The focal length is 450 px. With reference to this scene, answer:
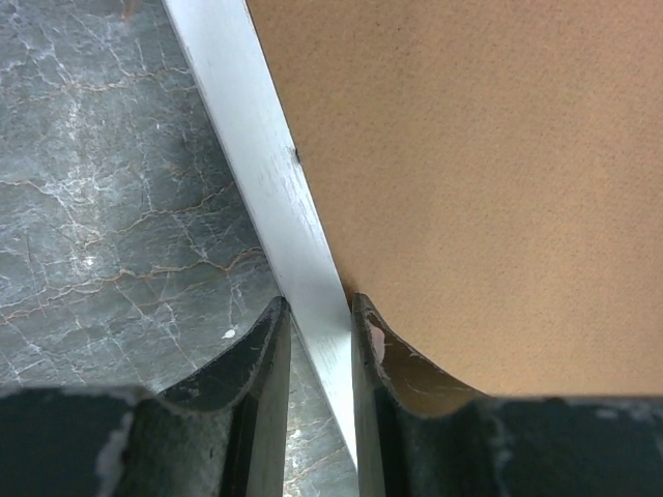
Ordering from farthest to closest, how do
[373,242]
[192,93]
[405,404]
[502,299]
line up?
[502,299] → [373,242] → [192,93] → [405,404]

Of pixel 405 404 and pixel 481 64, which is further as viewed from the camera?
pixel 481 64

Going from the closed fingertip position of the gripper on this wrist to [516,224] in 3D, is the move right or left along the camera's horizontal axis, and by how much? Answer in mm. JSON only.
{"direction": "right", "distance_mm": 73}

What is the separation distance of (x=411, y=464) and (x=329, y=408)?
13.8cm

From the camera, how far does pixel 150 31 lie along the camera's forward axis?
4.88 inches

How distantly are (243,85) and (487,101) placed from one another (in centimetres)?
7.9

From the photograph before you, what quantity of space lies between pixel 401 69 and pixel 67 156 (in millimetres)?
103

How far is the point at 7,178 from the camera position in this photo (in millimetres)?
125

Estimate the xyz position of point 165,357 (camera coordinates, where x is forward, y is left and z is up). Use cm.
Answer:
(15.8, 5.9, -3.9)

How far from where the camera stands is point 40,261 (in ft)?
0.443

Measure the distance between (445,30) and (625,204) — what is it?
0.104 metres

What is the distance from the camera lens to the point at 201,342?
0.527 feet

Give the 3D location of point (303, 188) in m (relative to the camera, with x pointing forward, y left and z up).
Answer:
(0.146, 0.009, 0.019)

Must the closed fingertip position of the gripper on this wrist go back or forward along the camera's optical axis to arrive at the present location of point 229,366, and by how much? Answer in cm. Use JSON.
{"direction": "back", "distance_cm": 6.1}

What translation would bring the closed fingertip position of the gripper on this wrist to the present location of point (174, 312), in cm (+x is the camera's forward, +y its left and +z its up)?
(0.5, 5.1, -0.3)

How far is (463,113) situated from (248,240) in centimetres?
8.3

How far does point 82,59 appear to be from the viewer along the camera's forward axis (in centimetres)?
12.1

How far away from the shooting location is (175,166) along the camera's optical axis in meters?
0.138

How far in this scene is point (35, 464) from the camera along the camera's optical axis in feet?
0.101

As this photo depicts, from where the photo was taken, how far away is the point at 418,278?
0.166 metres

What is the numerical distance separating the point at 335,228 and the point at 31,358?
0.109m

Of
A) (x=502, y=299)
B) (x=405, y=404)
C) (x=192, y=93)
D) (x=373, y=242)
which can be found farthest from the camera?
(x=502, y=299)

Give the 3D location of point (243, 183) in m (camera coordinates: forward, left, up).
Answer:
(0.140, 0.028, 0.020)

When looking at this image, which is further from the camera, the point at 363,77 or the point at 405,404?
the point at 363,77

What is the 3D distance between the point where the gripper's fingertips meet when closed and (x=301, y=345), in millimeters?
35

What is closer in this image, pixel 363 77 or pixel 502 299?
pixel 363 77

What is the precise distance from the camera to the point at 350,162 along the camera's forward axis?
0.146m
